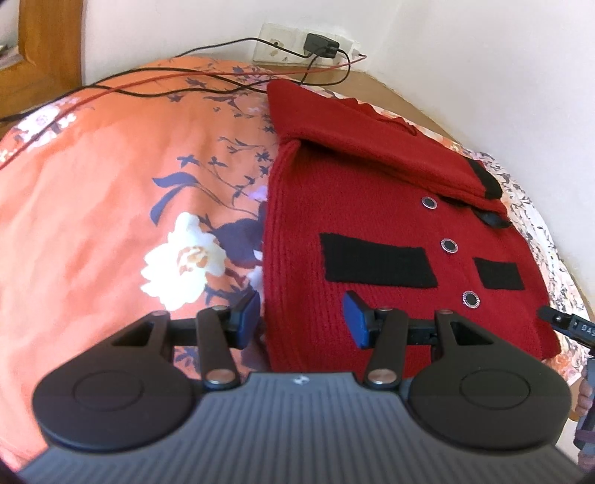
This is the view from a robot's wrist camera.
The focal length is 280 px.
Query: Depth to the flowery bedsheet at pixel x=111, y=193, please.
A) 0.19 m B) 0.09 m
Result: A)
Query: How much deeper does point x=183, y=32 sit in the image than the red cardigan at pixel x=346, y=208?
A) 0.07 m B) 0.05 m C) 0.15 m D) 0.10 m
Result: A)
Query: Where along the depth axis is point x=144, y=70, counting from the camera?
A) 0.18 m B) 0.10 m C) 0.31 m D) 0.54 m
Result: C)
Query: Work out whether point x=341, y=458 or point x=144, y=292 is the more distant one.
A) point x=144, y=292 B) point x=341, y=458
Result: A)
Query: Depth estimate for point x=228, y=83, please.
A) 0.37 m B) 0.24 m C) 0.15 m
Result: A)
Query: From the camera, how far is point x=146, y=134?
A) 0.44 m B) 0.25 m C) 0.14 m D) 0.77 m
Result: B)
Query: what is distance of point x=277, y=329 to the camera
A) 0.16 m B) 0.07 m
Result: A)
